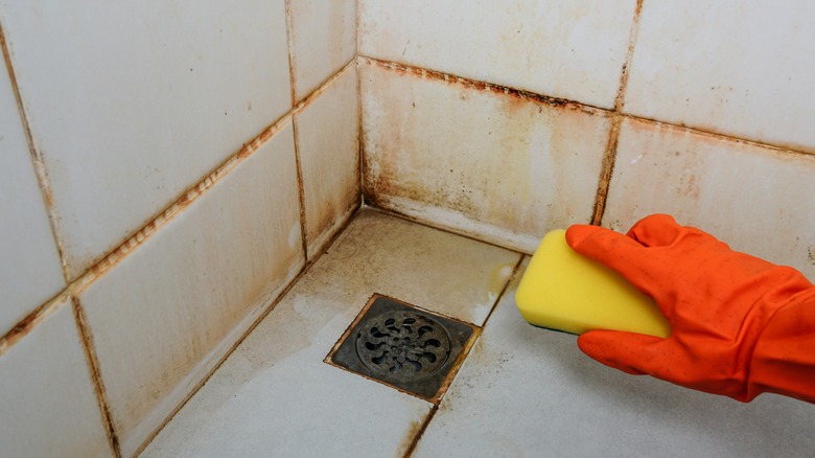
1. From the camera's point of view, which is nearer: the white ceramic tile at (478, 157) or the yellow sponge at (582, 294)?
the yellow sponge
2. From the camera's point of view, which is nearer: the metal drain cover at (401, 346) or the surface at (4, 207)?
the surface at (4, 207)
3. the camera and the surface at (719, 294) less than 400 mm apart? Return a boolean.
false
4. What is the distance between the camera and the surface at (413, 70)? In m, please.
approximately 0.991 m
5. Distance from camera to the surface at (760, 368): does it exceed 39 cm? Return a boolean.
true
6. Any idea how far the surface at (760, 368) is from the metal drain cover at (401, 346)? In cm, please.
approximately 29.8 cm
